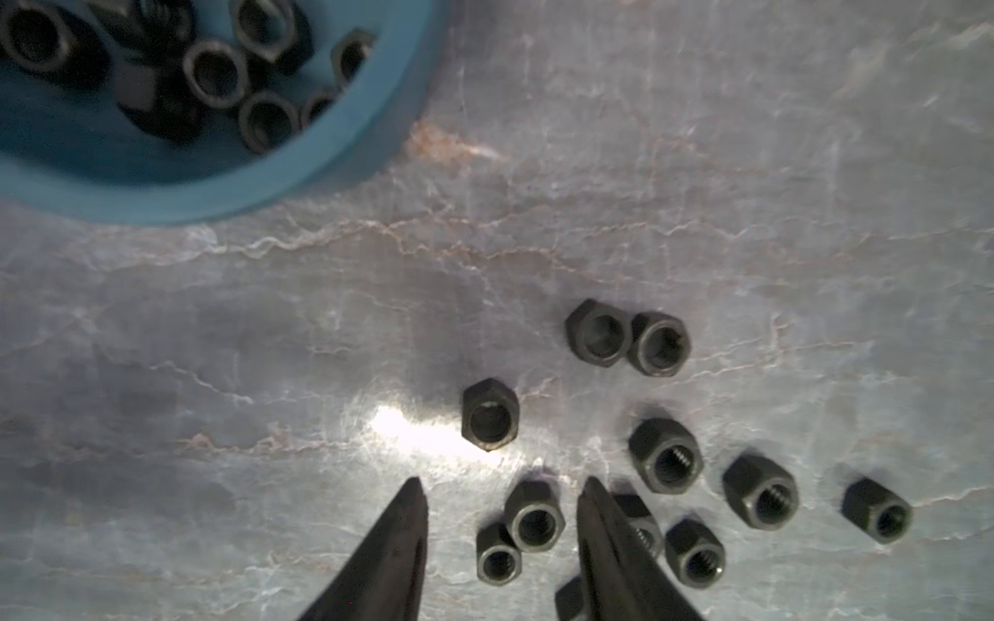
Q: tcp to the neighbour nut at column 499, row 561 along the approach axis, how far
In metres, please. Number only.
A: 0.021
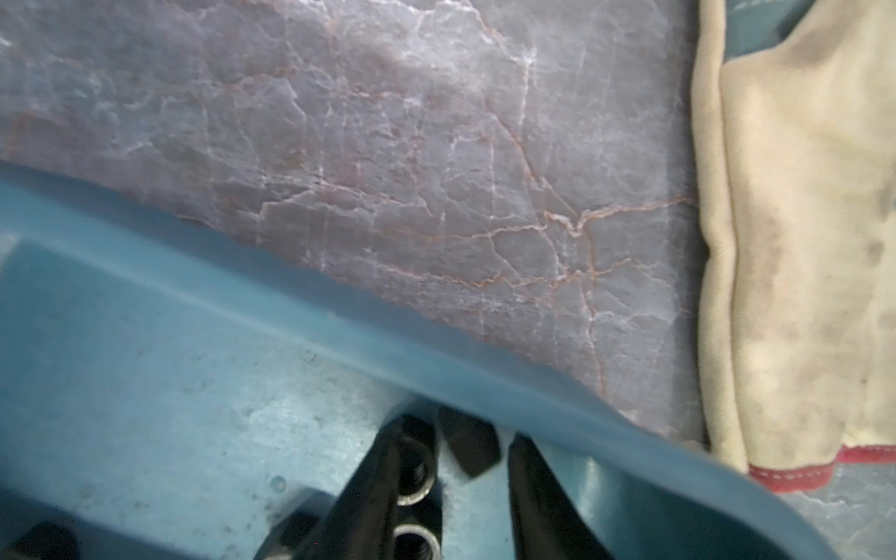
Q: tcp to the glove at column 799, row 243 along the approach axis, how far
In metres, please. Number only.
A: 0.026
